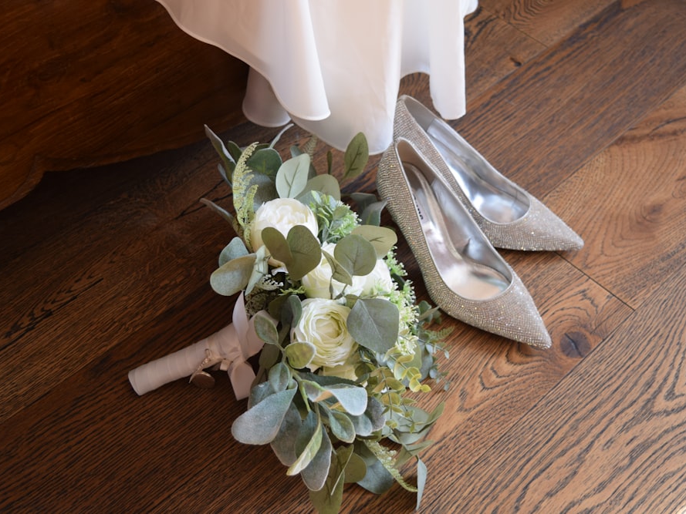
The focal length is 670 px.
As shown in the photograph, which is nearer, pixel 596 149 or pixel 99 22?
pixel 99 22

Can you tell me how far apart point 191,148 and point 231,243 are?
431 mm

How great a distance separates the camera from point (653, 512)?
0.87 m

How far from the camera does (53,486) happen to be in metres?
0.84

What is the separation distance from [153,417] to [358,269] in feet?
1.27

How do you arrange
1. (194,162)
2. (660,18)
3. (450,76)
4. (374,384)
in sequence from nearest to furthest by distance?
(374,384) < (450,76) < (194,162) < (660,18)

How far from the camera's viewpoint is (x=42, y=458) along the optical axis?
2.83 ft

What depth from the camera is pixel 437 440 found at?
0.91 m

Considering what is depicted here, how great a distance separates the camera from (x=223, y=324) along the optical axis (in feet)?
3.19

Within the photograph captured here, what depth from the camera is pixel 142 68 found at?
883 millimetres

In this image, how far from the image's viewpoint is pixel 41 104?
2.68 ft

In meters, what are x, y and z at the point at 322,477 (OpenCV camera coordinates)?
(-0.02, 0.23, 0.69)

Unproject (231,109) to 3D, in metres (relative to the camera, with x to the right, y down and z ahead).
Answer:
(-0.17, -0.23, 1.05)

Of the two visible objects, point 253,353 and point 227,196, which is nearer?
point 253,353

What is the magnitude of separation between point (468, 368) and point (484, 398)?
50 millimetres

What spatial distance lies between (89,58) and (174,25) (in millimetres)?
122

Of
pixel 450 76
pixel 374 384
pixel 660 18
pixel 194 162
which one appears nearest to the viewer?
pixel 374 384

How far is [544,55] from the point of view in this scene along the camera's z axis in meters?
1.32

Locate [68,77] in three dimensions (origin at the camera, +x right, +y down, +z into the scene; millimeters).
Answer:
(-336, -220, 822)

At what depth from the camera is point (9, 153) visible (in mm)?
822

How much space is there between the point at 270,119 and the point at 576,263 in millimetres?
553

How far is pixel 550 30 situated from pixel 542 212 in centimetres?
50

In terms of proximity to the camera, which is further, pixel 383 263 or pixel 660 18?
pixel 660 18
